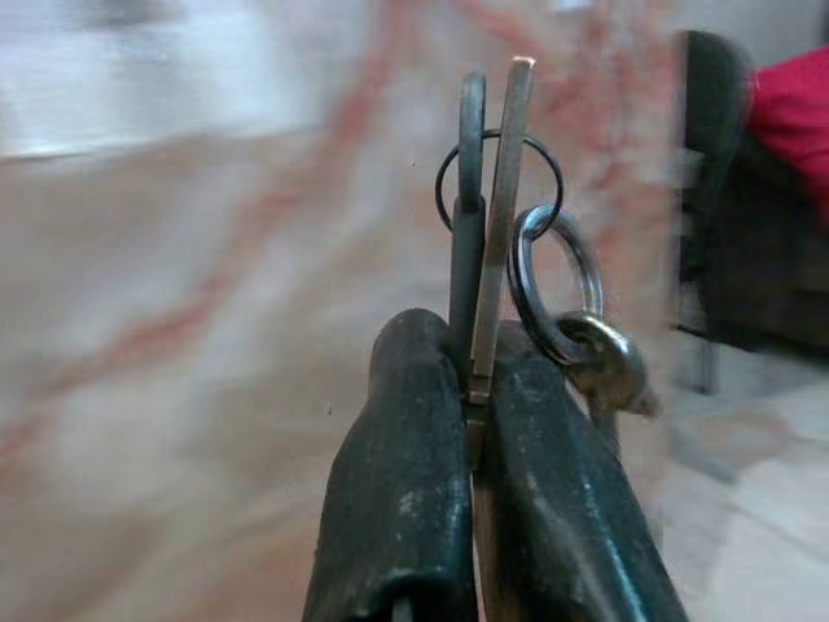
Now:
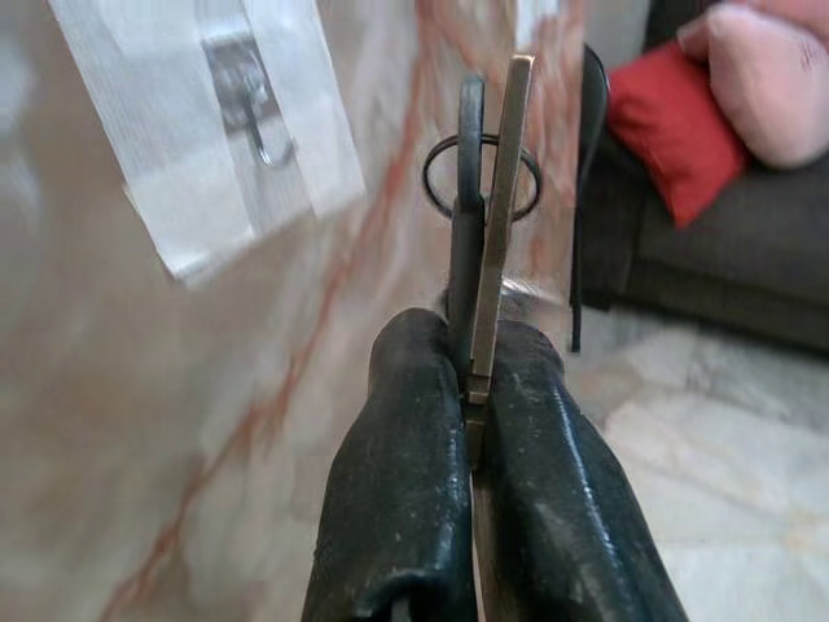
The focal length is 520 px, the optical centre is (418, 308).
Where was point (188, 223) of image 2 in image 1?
[45, 109]
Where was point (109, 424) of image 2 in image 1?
out of view
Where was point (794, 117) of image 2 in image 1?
out of view
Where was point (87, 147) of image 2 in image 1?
out of view
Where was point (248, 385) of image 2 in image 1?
[133, 296]
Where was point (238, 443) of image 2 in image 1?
[120, 355]
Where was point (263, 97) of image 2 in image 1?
out of view
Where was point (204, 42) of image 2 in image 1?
out of view
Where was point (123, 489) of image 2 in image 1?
out of view
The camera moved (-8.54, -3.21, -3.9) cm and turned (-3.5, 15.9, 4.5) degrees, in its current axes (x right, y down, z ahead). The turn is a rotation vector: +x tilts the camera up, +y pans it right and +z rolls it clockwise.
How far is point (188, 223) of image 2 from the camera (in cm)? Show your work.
In image 1: (45, 109)
Lens distortion: small
Without the rotation = (45, 109) rotated by (3.5, -15.9, -4.5) degrees = (-279, 48)
Disparity in x = -279 - 188 = -467 px
Pixels from centre = -279 - 418 = -697 px
Depth = (focal length · move right - pixels from centre · move ahead) / disparity = (520 · (-8.54) - (-697) · (-3.9)) / (-467) = (-4440.8 - 2718.3) / (-467) = -7159.1 / (-467) = 15.3 cm
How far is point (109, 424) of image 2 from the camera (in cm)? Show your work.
In image 1: out of view, so can't triangulate
Depth ≈ 14.0 cm
